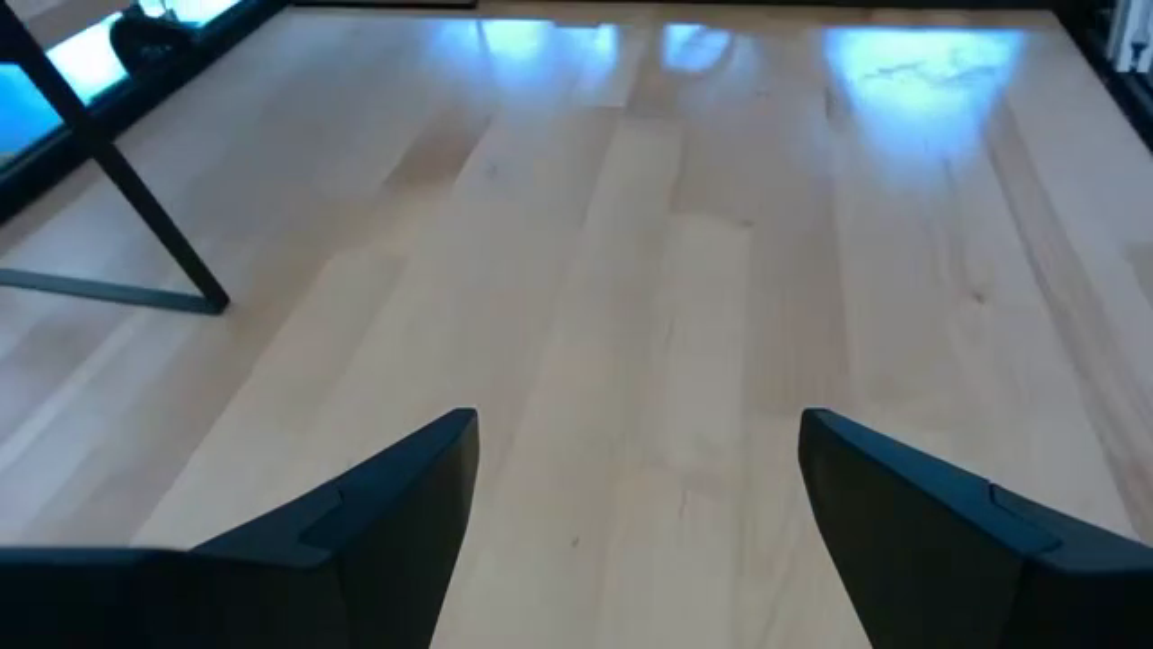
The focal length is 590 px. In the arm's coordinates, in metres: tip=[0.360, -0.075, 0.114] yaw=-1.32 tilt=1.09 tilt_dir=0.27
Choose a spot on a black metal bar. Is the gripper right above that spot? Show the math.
Black metal bar: at (105, 289)
Spot straight below the gripper: (626, 625)
Error right in the picture ≈ -0.287 m
Error up in the picture ≈ 0.178 m
Picture right, in the arm's axes = (cos(yaw), sin(yaw)) = (cos(-1.32), sin(-1.32)) = (0.248, -0.969)
Picture up, in the arm's axes = (-sin(yaw), cos(yaw)) = (0.969, 0.248)
Move = error right * picture right + error up * picture up = -0.287 * (0.248, -0.969) + 0.178 * (0.969, 0.248) = (0.101, 0.322) m
New position = tip + move = (0.360, -0.075) + (0.101, 0.322) = (0.461, 0.247) m
Distance to move = sqrt(0.101^2 + 0.322^2) = 0.337 m
Lined up (within 0.02 m)? 0.337 >= 0.02, so no
